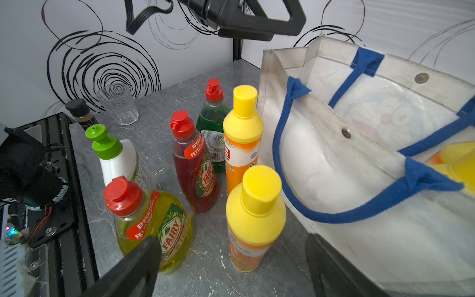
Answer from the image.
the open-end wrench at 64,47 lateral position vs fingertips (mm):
Not in the image
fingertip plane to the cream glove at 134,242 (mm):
No cream glove in view
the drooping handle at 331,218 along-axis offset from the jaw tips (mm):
95
